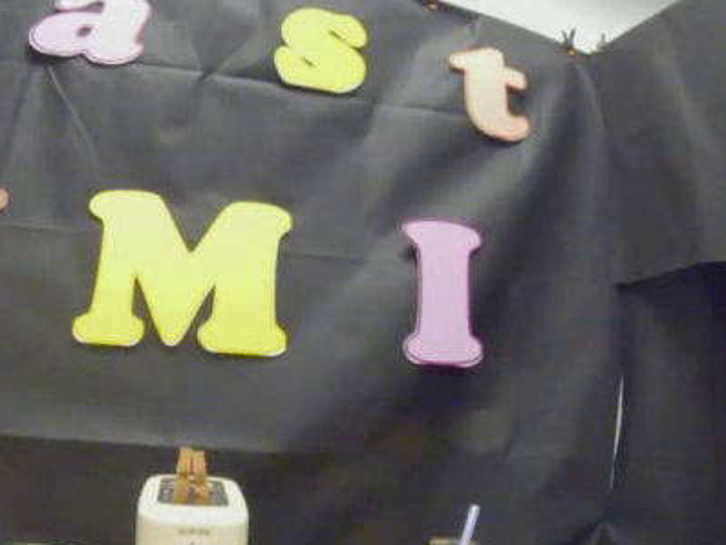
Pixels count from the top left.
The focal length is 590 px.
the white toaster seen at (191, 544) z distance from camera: 52.3 centimetres
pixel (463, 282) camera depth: 108.6 centimetres
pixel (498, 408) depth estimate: 105.7 centimetres
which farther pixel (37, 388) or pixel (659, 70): pixel (659, 70)
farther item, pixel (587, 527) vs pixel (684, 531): pixel (587, 527)
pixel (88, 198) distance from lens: 88.5 centimetres
